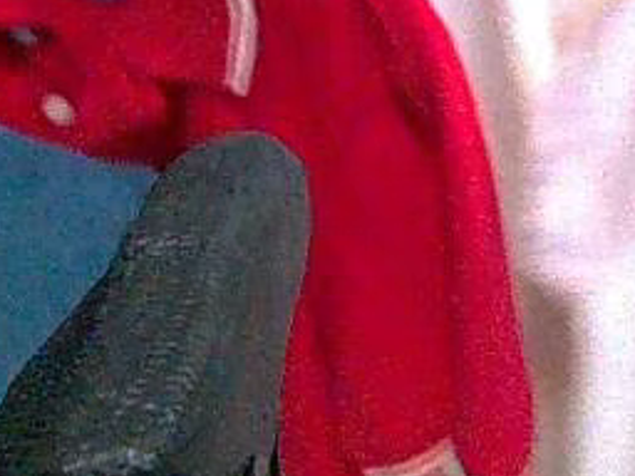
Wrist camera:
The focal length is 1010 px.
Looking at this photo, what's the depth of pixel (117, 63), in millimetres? 373 millimetres
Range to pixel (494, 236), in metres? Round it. 0.35 metres
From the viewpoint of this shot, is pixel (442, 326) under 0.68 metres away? yes
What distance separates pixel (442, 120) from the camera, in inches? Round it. 13 inches
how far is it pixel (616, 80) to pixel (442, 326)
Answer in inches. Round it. 6 inches
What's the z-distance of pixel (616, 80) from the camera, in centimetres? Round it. 44 centimetres
